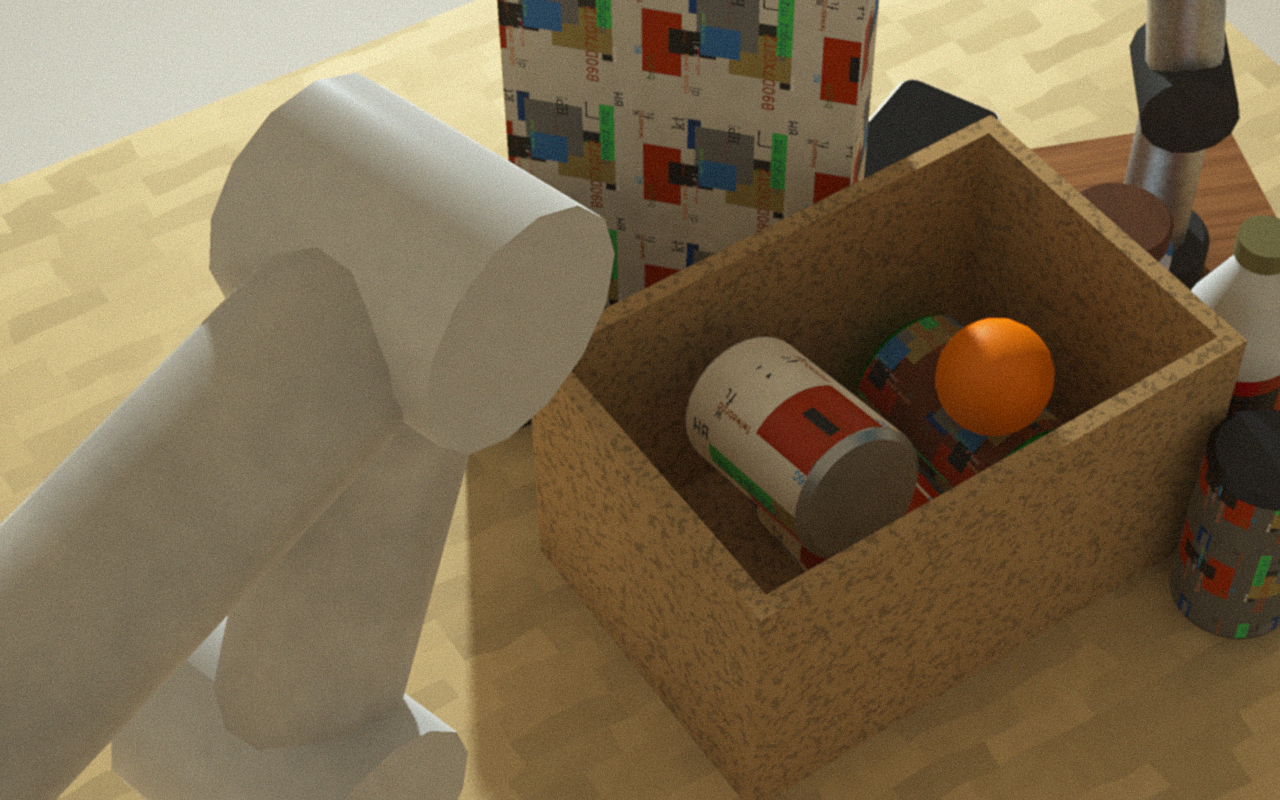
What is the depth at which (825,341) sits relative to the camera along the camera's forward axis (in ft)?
4.313

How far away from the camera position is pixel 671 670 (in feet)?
3.954

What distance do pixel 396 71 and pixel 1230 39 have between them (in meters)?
0.559

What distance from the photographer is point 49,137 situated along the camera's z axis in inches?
108.81

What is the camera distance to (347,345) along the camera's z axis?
0.821 m

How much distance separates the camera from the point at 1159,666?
1.252 m

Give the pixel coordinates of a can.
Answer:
[800,445]

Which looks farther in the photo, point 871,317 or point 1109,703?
point 871,317

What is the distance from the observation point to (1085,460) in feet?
3.790

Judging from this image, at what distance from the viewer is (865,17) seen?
3.902 feet

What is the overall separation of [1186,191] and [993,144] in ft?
0.505

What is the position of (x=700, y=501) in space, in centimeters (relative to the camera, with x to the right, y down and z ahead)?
(3.4, 5.7, 132.2)

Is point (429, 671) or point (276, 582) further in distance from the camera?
point (429, 671)

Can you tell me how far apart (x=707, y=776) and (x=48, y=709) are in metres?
0.508

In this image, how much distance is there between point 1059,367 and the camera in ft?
4.323

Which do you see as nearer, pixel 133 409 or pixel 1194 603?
pixel 133 409

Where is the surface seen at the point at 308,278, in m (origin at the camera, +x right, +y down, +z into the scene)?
(-0.117, -0.043, 0.829)

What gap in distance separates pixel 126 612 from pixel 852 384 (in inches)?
25.89
